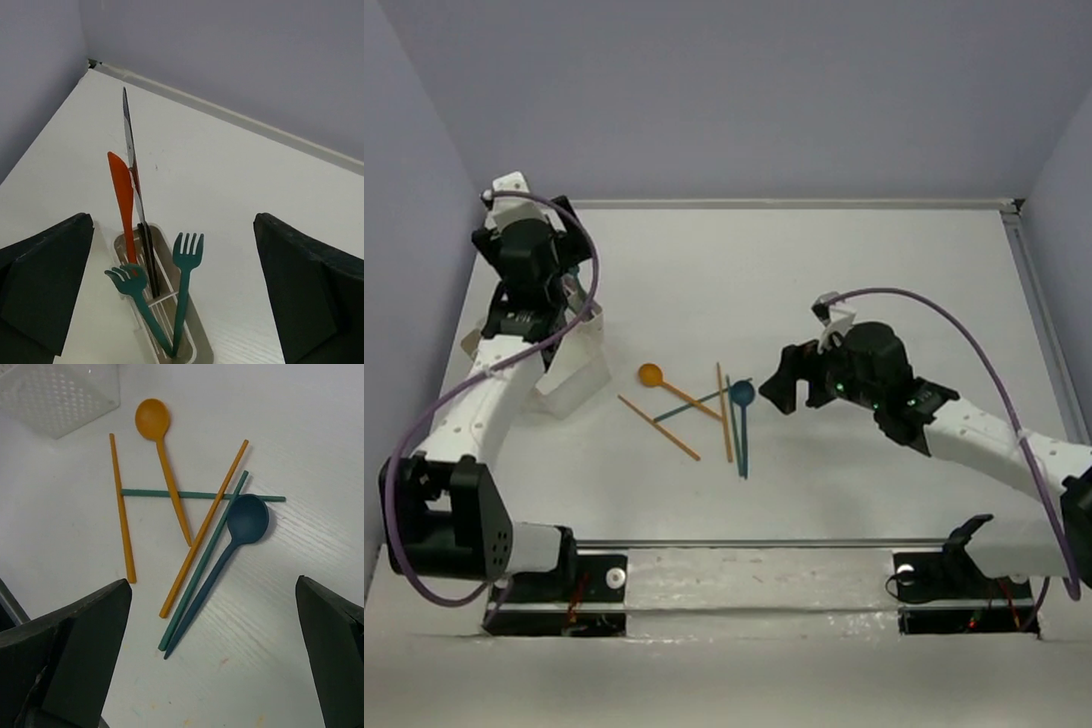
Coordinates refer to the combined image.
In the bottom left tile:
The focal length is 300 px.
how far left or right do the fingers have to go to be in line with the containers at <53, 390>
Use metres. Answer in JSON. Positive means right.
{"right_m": -0.178}
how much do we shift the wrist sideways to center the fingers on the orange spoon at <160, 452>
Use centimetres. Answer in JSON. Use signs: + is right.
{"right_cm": -6.0}
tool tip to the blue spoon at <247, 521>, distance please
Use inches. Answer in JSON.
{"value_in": 5.0}
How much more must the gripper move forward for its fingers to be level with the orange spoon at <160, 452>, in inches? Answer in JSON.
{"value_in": 7.9}
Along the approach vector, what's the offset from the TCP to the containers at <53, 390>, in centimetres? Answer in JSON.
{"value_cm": 26.1}
